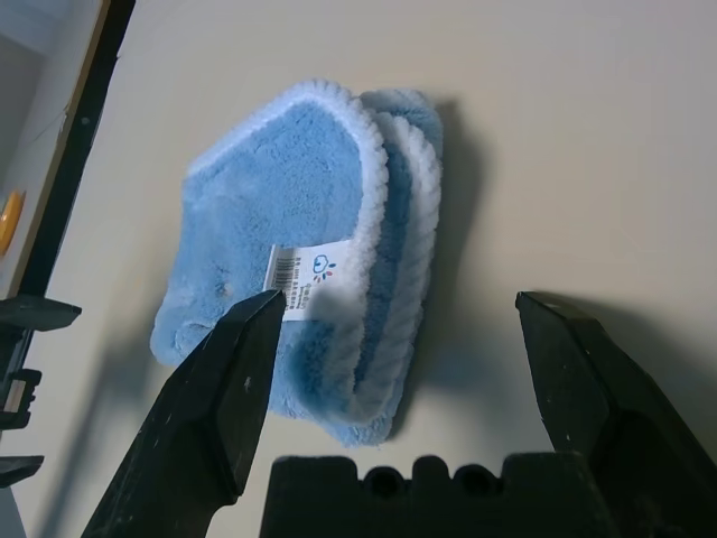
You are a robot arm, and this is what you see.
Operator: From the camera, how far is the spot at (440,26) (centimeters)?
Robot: It's roughly 17.7cm from the lens.
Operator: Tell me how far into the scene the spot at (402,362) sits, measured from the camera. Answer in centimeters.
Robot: That's 13.8cm.
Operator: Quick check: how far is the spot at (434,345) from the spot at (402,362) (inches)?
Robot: My estimate is 0.5in.
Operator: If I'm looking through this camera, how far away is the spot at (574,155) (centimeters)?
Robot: Close to 12.4cm.
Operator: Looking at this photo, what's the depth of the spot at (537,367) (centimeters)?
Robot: Roughly 10.8cm from the viewpoint.
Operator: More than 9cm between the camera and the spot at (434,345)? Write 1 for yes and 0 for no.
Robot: 1
